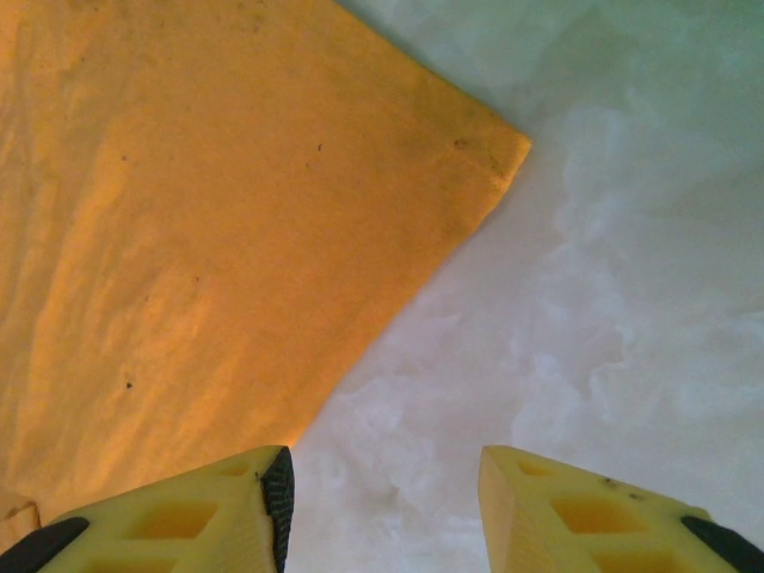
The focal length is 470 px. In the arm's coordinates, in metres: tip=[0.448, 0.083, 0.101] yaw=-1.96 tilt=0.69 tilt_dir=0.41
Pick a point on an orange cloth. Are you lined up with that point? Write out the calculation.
Orange cloth: at (236, 178)
Going straight down, the gripper lands at: (509, 390)
Gap right in the picture ≈ -0.132 m
Gap up in the picture ≈ 0.093 m
Picture right, in the arm's axes = (cos(yaw), sin(yaw)) = (cos(-1.96), sin(-1.96)) = (-0.379, -0.925)
Picture up, in the arm's axes = (-sin(yaw), cos(yaw)) = (0.925, -0.379)
Move = gap right · picture right + gap up · picture up = -0.132 · (-0.379, -0.925) + 0.093 · (0.925, -0.379) = (0.136, 0.087) m
Target = tip + move = (0.448, 0.083) + (0.136, 0.087) = (0.584, 0.170) m
Length of the move = √(0.136² + 0.087²) = 0.161 m
Lined up (within 0.02 m)? 0.161 ≥ 0.02, so no
